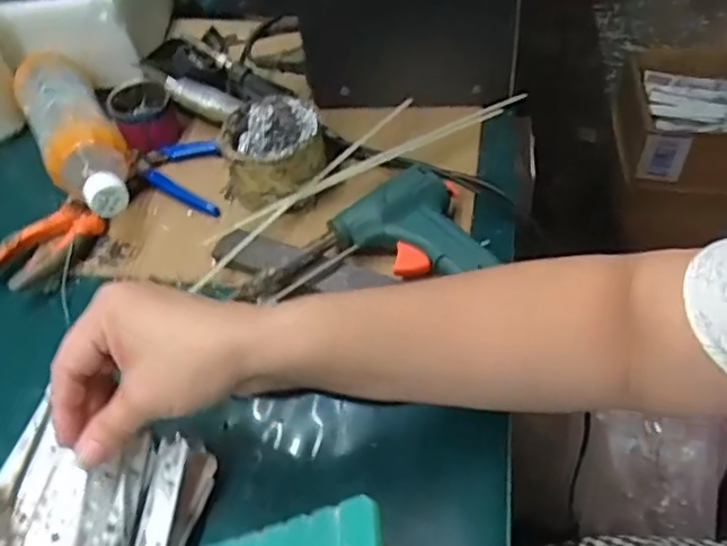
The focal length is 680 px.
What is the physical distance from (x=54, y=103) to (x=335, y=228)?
262 mm

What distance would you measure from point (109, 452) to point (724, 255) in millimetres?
321

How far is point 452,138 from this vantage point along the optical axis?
577mm

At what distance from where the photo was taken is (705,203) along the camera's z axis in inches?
47.73

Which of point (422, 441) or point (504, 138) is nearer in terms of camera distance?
point (422, 441)

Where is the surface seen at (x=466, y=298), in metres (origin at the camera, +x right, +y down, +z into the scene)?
(0.055, 0.014, 0.367)

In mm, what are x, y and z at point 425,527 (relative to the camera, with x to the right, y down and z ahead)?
(36, 149, 401)

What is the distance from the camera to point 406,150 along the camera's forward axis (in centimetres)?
57.6

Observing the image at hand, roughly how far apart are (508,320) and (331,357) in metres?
0.097

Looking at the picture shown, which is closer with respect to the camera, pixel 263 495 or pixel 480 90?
pixel 263 495

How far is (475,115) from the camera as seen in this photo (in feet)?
1.948

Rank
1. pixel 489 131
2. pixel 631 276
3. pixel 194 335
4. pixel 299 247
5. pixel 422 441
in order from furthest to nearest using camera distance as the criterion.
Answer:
pixel 489 131 > pixel 299 247 > pixel 422 441 > pixel 631 276 > pixel 194 335

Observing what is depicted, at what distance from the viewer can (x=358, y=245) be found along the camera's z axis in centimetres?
51.0

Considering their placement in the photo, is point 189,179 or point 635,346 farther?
point 189,179

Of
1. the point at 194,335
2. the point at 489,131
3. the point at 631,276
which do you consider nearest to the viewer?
the point at 194,335

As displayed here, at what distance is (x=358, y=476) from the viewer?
433 mm

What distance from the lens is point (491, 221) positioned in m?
0.535

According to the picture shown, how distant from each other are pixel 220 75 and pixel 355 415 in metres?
0.340

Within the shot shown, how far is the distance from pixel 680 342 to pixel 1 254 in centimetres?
49.7

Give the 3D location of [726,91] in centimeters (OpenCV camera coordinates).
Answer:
(67.5, -33.6, 125.7)

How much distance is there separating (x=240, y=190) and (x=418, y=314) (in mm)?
266

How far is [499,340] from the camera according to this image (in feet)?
1.190

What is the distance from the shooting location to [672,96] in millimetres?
1237
